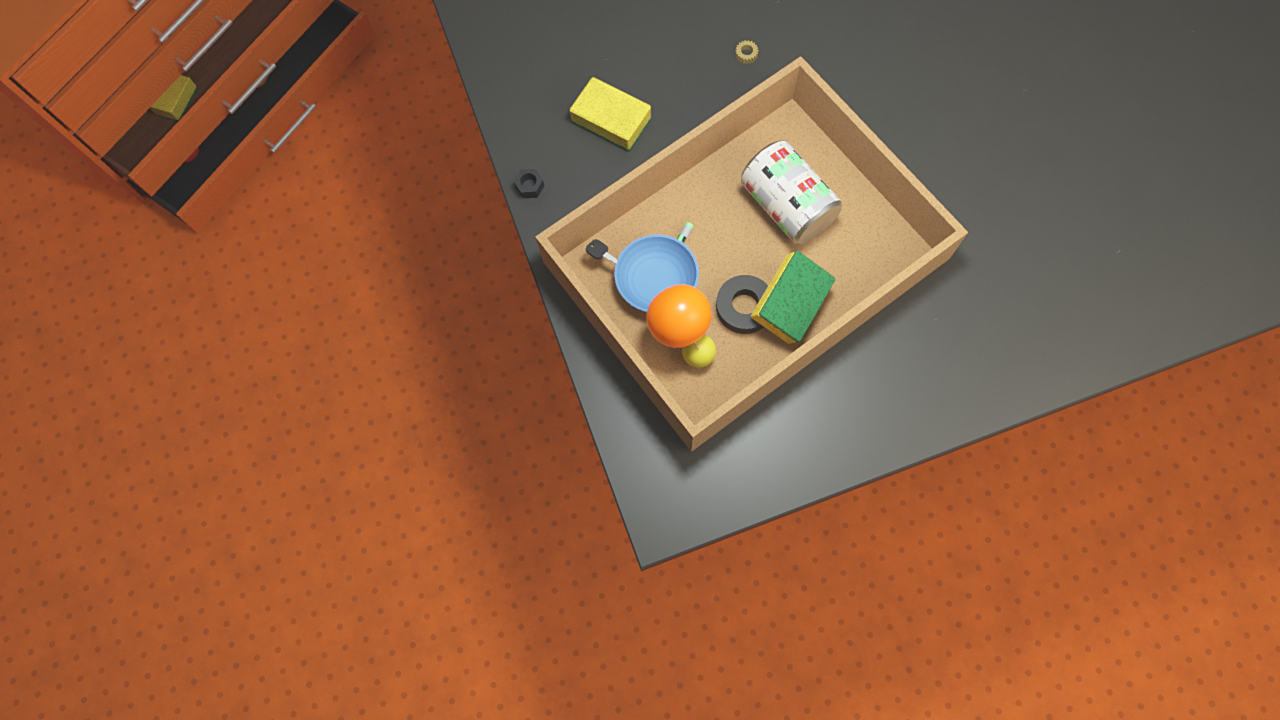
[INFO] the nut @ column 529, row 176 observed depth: 1.2 m
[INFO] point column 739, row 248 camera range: 1.2 m
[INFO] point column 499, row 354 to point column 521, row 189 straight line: 0.7 m
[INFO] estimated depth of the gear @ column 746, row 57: 1.2 m
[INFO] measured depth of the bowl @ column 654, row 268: 1.2 m
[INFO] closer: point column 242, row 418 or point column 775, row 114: point column 775, row 114
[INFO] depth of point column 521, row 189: 1.2 m
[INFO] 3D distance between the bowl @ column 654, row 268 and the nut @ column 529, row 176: 0.2 m
